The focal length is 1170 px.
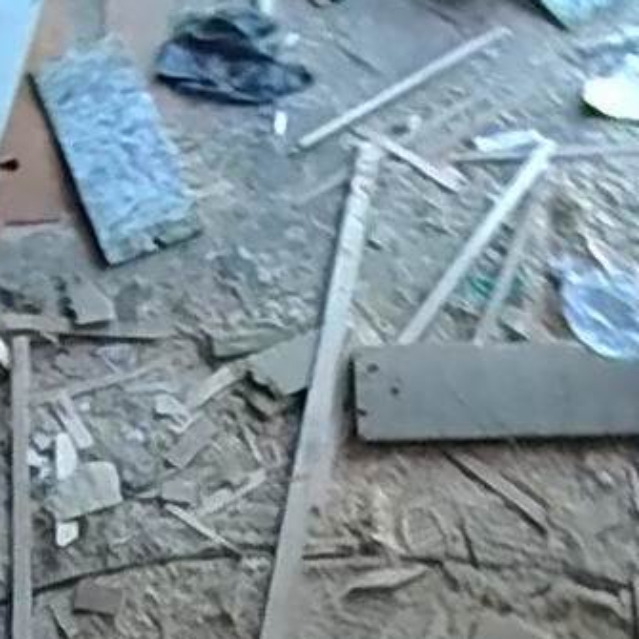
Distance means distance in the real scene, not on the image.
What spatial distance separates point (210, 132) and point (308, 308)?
35.5cm

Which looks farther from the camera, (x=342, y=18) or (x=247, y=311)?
(x=342, y=18)

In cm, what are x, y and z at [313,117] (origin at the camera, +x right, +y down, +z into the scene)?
(-1.1, -32.1, 186.7)

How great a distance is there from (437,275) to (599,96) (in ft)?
1.403

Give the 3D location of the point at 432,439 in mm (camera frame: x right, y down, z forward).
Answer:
(151, 164, 1622)

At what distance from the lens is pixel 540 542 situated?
1547 mm

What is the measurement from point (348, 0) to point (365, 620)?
1.037 meters

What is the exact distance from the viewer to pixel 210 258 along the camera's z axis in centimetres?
174.6

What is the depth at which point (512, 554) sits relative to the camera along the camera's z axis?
60.66 inches

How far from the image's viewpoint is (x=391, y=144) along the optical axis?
1849 millimetres

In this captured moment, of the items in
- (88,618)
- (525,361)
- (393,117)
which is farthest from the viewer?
(393,117)

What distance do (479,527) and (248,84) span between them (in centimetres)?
80.2

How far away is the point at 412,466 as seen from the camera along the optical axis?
160.8 cm

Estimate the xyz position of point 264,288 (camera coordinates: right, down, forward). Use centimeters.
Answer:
(-8.3, -4.5, 172.6)

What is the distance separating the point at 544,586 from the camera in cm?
152.3

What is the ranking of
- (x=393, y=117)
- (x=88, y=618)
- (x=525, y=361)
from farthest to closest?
(x=393, y=117)
(x=525, y=361)
(x=88, y=618)

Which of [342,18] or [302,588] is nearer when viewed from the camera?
[302,588]

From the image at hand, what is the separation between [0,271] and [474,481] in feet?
2.492

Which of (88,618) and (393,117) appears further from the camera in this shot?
(393,117)

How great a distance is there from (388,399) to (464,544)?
219 mm

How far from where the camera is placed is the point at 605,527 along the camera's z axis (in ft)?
5.101

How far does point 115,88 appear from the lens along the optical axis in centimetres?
187.4

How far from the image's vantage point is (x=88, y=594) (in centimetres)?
150.5
